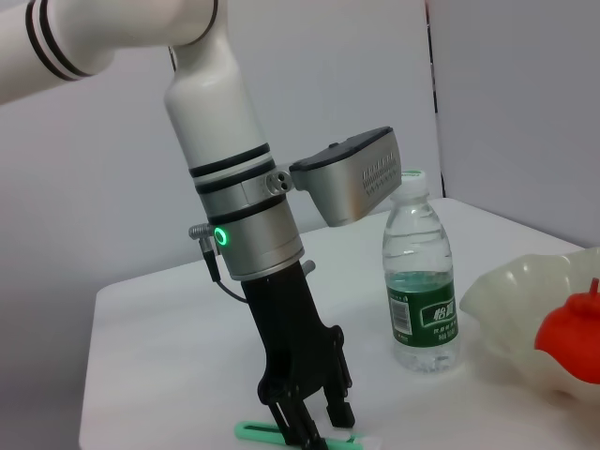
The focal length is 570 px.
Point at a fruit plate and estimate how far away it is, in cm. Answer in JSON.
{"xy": [511, 299], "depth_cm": 54.9}
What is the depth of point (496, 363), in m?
0.510
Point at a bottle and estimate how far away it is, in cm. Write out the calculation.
Location: (417, 255)
Opposite edges: (409, 171), (427, 371)
Apparent span = √((427 − 409)² + (371 − 171)²) = 201 px
True span ≈ 18.0 cm
Distance = focal length × true span / apparent span = 570 × 18.0 / 201 = 51.0 cm
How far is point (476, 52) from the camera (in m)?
0.814
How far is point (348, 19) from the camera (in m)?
0.879
